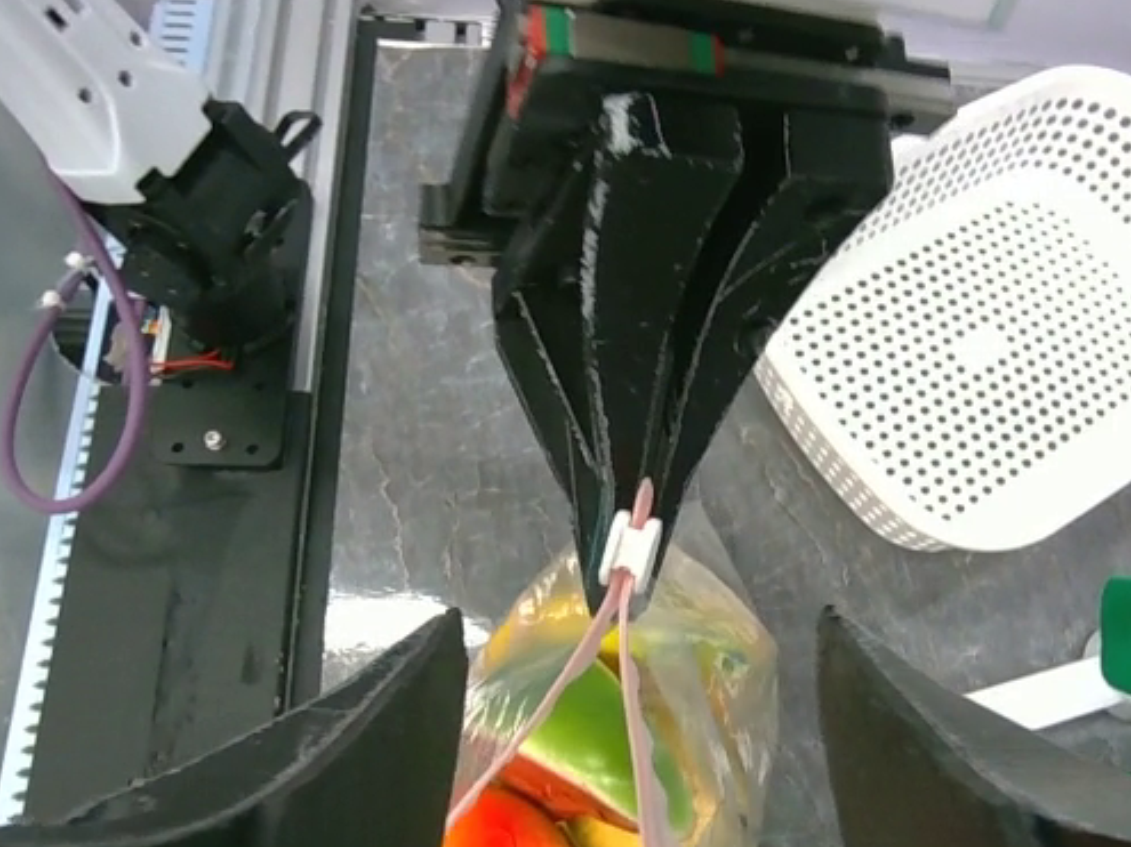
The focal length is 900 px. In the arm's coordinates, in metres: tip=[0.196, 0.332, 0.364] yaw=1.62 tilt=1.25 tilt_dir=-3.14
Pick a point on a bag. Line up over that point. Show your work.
Bag: at (576, 749)
Spot straight below the gripper: (577, 748)
Error right in the image ~ 0.000 m
Error up in the image ~ 0.000 m
Image right, in the arm's axes = (cos(yaw), sin(yaw)) = (cos(1.62), sin(1.62)) = (-0.049, 0.999)
Image up, in the arm's axes = (-sin(yaw), cos(yaw)) = (-0.999, -0.049)
Move = error right * image right + error up * image up = 0.000 * (-0.049, 0.999) + 0.000 * (-0.999, -0.049) = (0.000, 0.000) m
Target = tip + move = (0.196, 0.332) + (0.000, 0.000) = (0.196, 0.332) m
Distance to move = sqrt(0.000**2 + 0.000**2) = 0.000 m
Already lined up (within 0.02 m)? 0.000 < 0.02, so yes
